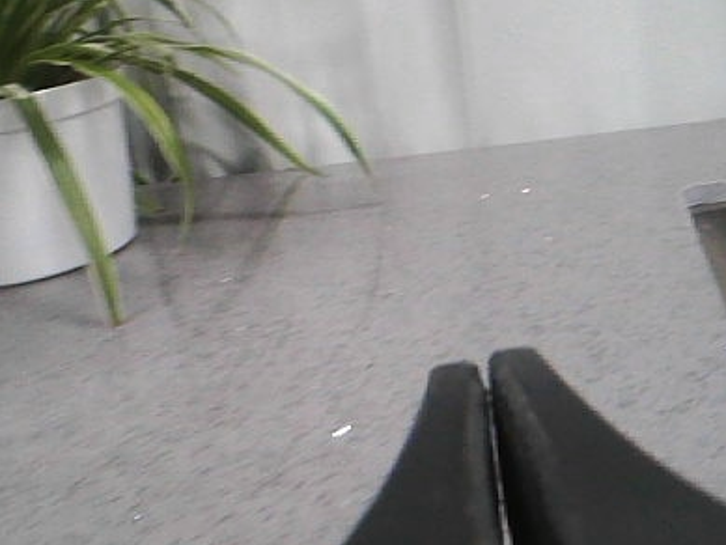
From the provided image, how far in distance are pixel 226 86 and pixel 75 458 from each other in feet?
1.650

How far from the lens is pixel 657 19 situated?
737 millimetres

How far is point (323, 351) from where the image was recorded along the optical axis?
0.454 meters

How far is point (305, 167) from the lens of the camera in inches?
31.51

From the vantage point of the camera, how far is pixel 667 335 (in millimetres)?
430

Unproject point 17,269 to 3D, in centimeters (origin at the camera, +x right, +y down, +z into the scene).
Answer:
(-22.4, -0.2, 61.7)

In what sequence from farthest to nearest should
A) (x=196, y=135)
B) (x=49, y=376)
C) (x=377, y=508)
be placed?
(x=196, y=135)
(x=49, y=376)
(x=377, y=508)

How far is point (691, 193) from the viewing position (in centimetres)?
62.2

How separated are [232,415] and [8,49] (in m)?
0.336

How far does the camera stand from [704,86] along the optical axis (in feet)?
2.452

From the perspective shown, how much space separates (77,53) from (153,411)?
1.002 feet

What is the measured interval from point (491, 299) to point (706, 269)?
121 mm

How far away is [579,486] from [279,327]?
0.416 meters

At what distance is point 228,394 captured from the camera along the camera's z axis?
0.425 metres

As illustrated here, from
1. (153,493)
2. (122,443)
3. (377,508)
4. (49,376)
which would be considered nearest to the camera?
(377,508)

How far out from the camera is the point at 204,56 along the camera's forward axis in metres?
0.786

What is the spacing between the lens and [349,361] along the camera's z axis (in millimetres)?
441

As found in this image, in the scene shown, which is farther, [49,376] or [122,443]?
[49,376]

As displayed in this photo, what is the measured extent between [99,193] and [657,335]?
0.395 metres

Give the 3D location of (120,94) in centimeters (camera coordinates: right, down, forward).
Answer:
(-16.6, -12.2, 63.7)

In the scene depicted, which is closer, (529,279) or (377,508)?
(377,508)

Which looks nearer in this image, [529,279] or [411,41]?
[529,279]

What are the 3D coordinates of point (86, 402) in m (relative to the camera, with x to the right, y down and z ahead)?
(-0.127, 0.060, 0.439)
